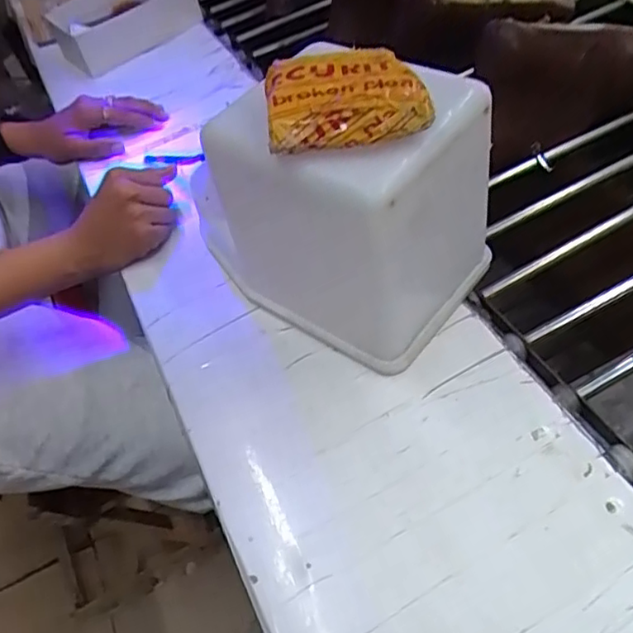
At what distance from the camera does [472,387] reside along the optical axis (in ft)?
1.44

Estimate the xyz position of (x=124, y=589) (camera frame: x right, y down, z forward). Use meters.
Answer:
(-0.359, 0.511, 1.170)

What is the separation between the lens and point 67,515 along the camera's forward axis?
3.054 feet

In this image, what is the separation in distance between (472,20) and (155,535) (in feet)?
3.30

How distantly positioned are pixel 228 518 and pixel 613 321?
35.4 centimetres

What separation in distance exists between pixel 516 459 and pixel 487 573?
0.07 m

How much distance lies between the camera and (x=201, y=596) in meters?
1.16

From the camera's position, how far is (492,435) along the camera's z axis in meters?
0.41

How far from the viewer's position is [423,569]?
0.37 m

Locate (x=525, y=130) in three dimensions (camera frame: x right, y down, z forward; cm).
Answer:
(21.6, -19.1, 64.4)

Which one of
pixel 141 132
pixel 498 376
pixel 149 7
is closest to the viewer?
pixel 498 376

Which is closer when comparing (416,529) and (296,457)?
(416,529)

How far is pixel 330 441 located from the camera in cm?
42.8

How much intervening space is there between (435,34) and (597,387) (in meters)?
0.45

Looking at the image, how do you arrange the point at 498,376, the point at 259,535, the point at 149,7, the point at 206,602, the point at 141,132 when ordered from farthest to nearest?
the point at 206,602
the point at 149,7
the point at 141,132
the point at 498,376
the point at 259,535

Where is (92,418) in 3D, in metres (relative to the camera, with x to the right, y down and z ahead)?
(-0.215, 0.098, 0.600)

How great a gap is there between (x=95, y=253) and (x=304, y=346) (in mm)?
220

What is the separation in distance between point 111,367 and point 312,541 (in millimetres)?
315

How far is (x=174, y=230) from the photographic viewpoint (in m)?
0.60

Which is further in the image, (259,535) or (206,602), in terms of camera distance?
(206,602)

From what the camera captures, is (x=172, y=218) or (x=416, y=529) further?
(x=172, y=218)

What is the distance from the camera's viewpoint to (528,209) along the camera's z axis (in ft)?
1.96

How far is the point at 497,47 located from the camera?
1.982 ft
